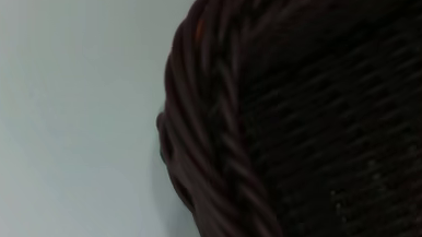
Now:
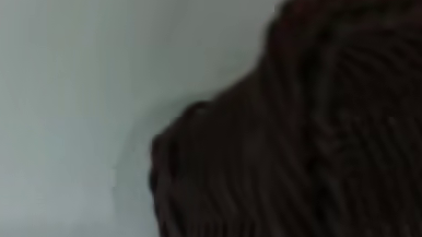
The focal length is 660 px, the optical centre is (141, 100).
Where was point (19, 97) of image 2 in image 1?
hidden
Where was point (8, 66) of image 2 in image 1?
hidden
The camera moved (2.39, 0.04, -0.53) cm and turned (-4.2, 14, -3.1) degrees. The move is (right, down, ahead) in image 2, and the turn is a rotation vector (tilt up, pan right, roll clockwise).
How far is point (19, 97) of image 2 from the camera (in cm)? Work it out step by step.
Match in image 1: hidden, so can't triangulate
Estimated depth ≈ 27.3 cm
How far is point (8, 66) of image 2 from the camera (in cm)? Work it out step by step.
Match in image 1: hidden, so can't triangulate
Estimated depth ≈ 27.0 cm
